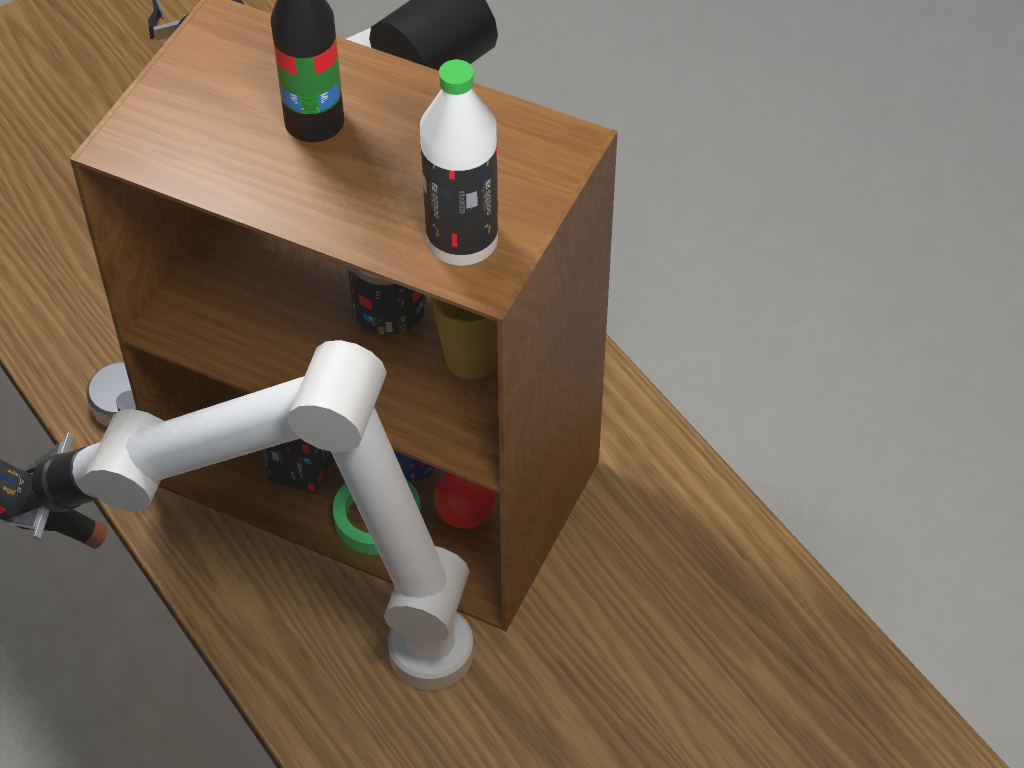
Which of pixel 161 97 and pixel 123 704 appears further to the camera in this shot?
pixel 123 704

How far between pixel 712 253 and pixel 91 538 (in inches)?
67.89

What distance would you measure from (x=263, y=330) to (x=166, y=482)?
0.325m

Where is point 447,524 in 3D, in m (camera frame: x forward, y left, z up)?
(2.388, 0.078, -0.169)

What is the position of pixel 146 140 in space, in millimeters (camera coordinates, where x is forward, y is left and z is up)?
(1973, 363, 242)

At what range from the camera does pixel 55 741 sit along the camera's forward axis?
3.142 m

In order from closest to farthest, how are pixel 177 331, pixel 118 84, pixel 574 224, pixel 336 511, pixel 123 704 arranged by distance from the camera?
pixel 574 224
pixel 177 331
pixel 336 511
pixel 118 84
pixel 123 704

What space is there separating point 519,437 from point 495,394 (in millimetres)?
110

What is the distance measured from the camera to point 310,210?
1918 mm

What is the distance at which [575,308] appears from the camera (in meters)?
2.073

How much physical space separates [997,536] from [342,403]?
1.799 metres

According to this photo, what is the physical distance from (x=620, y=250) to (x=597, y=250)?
1675 millimetres

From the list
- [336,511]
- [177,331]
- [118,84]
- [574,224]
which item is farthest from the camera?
[118,84]

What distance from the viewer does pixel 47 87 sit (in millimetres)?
2834

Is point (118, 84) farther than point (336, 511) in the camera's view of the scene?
Yes

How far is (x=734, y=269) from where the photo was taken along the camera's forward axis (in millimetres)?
3712

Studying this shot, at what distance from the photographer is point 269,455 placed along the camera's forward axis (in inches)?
93.55

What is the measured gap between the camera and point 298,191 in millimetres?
1932

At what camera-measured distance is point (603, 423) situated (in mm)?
2482

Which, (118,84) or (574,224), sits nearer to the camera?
(574,224)

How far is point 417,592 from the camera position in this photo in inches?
83.75

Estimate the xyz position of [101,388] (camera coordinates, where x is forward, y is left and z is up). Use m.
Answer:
(2.474, 0.511, -0.006)

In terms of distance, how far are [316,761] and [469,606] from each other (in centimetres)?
25.7
